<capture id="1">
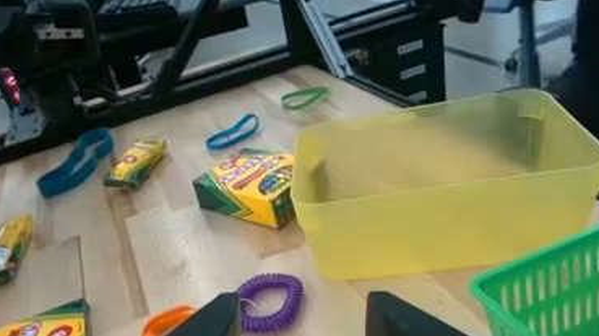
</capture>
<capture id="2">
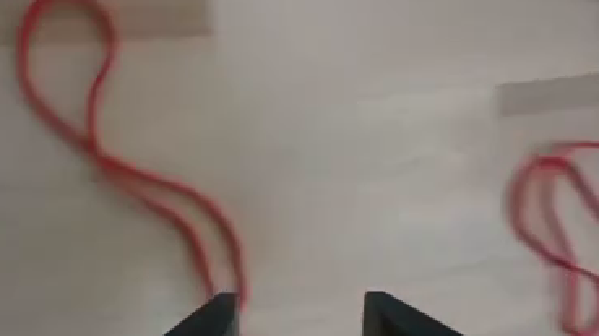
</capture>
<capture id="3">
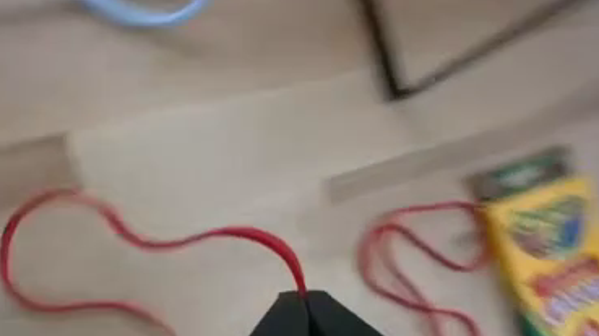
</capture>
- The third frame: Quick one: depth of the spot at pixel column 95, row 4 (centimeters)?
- 21 centimetres
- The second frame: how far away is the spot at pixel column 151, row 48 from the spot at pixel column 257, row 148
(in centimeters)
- 4 centimetres
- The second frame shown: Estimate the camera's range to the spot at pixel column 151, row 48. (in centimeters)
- 14 centimetres
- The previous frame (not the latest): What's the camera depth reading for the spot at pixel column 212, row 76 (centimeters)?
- 15 centimetres
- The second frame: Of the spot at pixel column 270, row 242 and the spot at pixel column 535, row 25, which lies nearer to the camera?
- the spot at pixel column 270, row 242
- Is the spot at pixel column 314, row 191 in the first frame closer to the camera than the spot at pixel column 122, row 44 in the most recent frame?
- no
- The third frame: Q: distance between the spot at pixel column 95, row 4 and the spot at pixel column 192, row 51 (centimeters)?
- 4 centimetres
